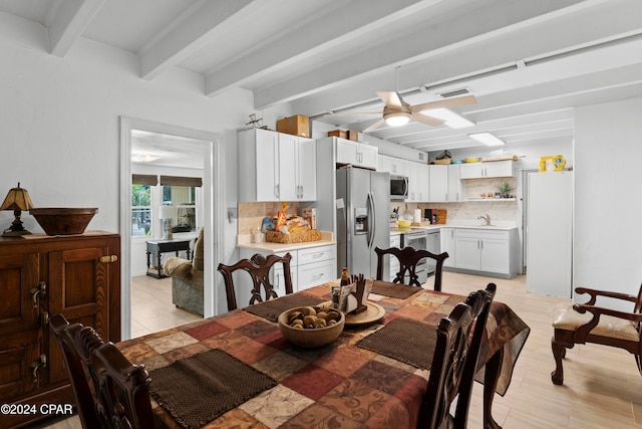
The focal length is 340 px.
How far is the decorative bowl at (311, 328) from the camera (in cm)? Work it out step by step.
Edge pixels: (279, 329), (345, 320)
Actual size ~ 25.6 cm
Size in the image = sqrt((345 - 279)**2 + (329 - 320)**2) = 67 px
Distance from the camera = focal length * actual size / size in the image = 340 * 25.6 / 67 = 129.9 cm
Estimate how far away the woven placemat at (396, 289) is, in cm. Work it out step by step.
Edge pixels: (372, 283), (420, 291)
Actual size ~ 31.9 cm
Size in the image = sqrt((420 - 372)**2 + (291 - 283)**2) = 49 px
Distance from the camera = focal length * actual size / size in the image = 340 * 31.9 / 49 = 221.3 cm
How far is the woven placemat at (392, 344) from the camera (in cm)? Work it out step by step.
Edge pixels: (358, 342), (431, 364)
Actual size ~ 31.9 cm
Size in the image = sqrt((431 - 358)**2 + (364 - 342)**2) = 76 px
Distance from the camera = focal length * actual size / size in the image = 340 * 31.9 / 76 = 142.7 cm
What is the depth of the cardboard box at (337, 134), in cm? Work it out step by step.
Edge pixels: (327, 132), (348, 135)
Actual size ~ 27.9 cm
Size in the image = sqrt((348 - 327)**2 + (135 - 132)**2) = 21 px
Distance from the camera = focal length * actual size / size in the image = 340 * 27.9 / 21 = 451.7 cm
